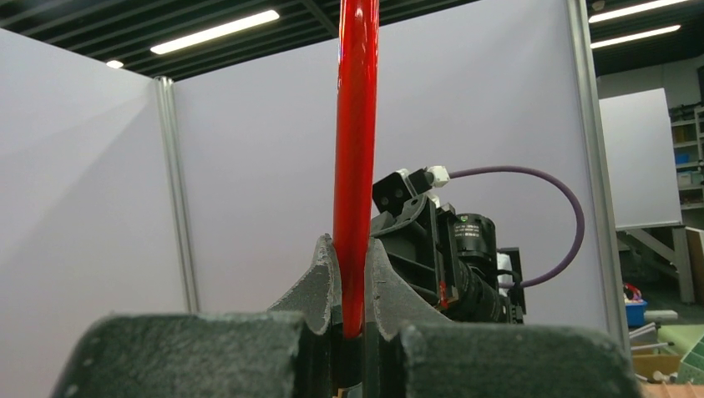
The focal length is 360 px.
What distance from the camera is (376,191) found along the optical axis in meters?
0.36

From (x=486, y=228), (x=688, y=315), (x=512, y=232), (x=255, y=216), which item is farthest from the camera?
(x=688, y=315)

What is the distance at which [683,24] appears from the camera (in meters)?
4.04

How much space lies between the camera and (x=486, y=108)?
77.4cm

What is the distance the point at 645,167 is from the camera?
3255mm

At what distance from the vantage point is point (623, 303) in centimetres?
70.0

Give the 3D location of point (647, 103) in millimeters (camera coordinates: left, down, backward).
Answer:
(-2737, -890, -3261)

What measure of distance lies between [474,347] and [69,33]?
3809 millimetres

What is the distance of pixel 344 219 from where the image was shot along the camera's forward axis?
118mm

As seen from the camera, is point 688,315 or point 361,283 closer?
point 361,283

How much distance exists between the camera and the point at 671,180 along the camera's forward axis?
3.21 metres

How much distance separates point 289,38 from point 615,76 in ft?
14.35

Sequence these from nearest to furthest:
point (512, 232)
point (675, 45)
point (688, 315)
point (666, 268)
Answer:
point (512, 232) → point (688, 315) → point (666, 268) → point (675, 45)

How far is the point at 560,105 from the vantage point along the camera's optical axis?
731 millimetres

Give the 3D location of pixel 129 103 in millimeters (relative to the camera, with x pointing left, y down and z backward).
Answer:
(558, -239, -912)

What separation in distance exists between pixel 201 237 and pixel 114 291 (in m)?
0.25

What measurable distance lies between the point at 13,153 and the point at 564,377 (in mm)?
898

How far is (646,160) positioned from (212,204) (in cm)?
386.2

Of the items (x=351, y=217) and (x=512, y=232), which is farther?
(x=512, y=232)

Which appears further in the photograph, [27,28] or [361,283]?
[27,28]

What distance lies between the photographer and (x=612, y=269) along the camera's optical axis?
703mm

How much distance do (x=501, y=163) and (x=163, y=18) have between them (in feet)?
9.70

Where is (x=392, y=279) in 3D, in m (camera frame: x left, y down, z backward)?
(-0.011, 0.022, -0.099)
